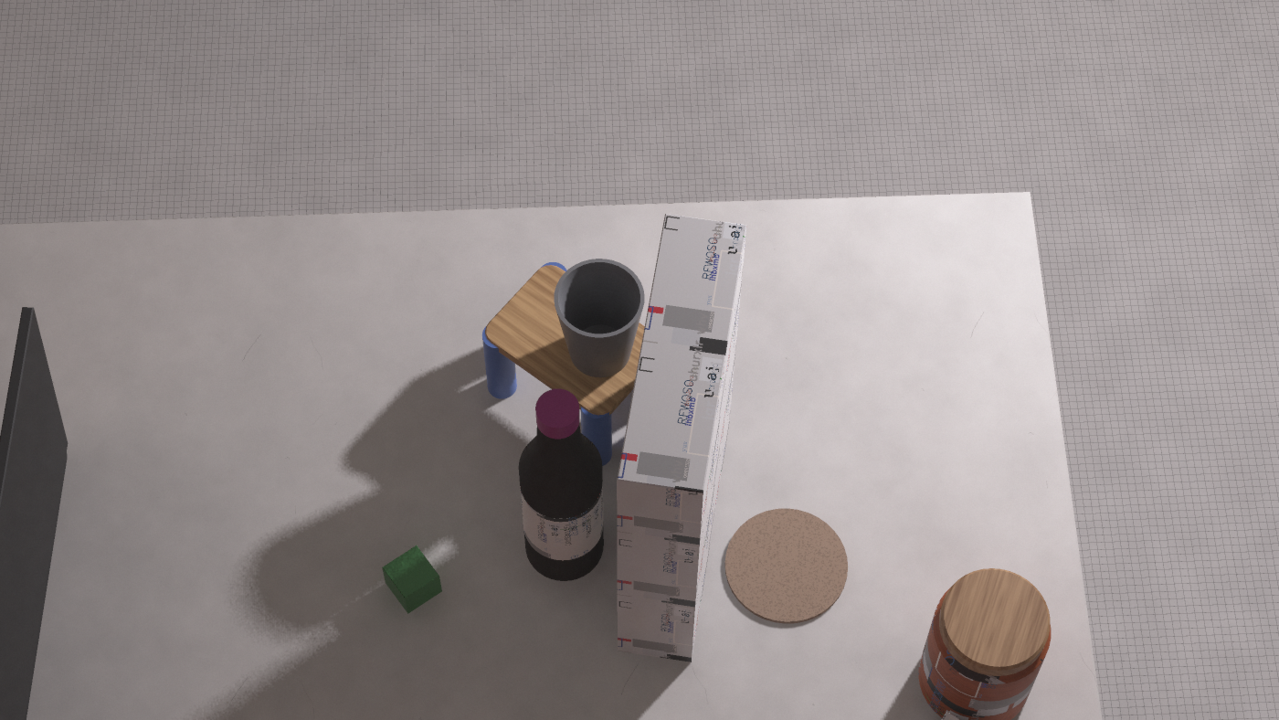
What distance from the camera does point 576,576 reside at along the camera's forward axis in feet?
6.004

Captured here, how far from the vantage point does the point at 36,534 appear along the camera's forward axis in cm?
176.6

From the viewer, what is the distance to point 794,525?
6.079ft

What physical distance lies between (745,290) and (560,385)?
21.4 centimetres

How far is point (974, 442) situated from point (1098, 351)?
2.918 feet

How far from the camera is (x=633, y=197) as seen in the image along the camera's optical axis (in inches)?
111.48

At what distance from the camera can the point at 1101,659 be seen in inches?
100.98

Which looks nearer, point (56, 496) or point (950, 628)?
point (950, 628)

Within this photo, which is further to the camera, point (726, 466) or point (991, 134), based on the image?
point (991, 134)

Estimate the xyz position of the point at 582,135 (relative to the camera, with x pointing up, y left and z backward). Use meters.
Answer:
(0.267, 0.068, -2.872)

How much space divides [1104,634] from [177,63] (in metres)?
1.283

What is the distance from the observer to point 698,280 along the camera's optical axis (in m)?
1.612

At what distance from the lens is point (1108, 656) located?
2.566 meters

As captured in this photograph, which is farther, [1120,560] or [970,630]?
[1120,560]

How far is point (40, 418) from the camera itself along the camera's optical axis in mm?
1746

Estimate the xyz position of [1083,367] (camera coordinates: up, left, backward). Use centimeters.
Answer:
(-0.9, -50.1, -272.9)

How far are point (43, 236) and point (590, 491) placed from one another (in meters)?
0.556
